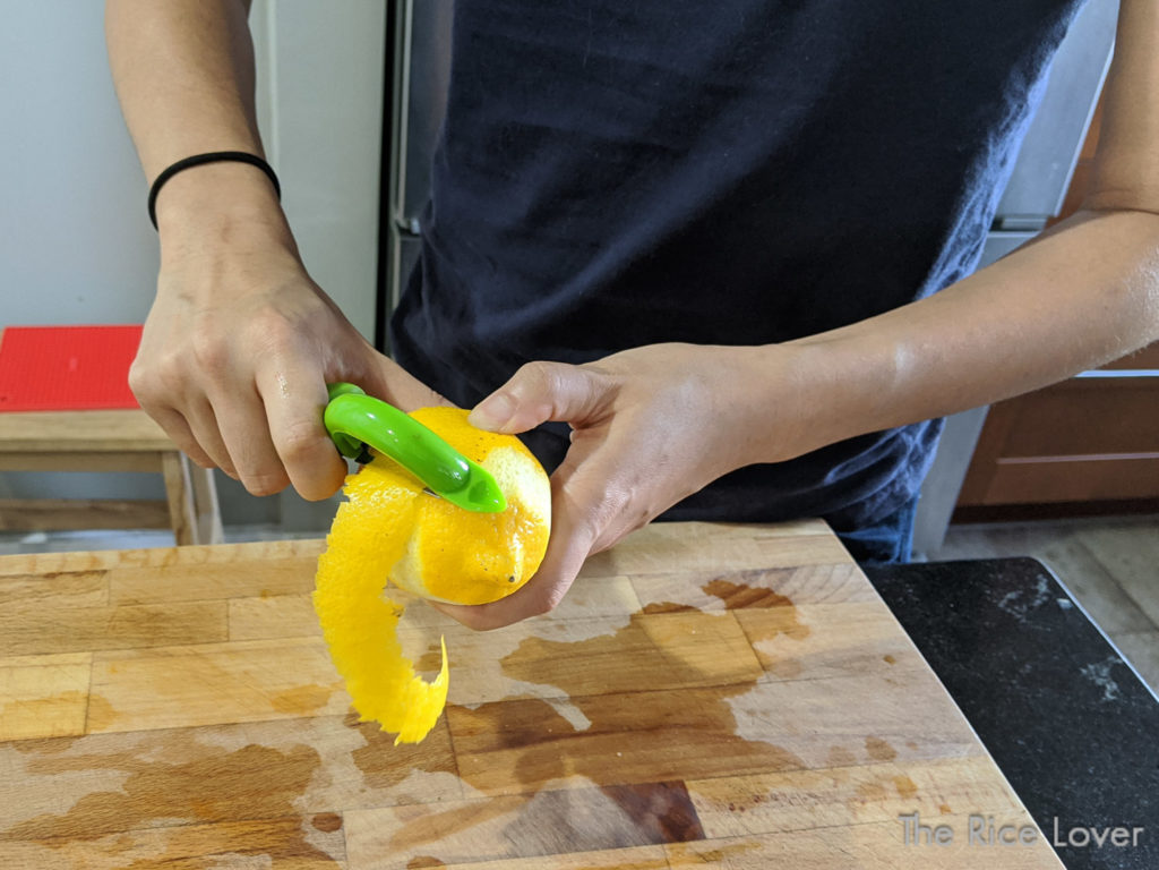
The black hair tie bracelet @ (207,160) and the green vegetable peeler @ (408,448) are 0.241 m apart.
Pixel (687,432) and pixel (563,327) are 0.173 m apart.
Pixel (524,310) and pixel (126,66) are 0.249 m apart.
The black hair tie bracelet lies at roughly 0.690 m from the camera.
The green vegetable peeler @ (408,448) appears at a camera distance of 0.537 m.
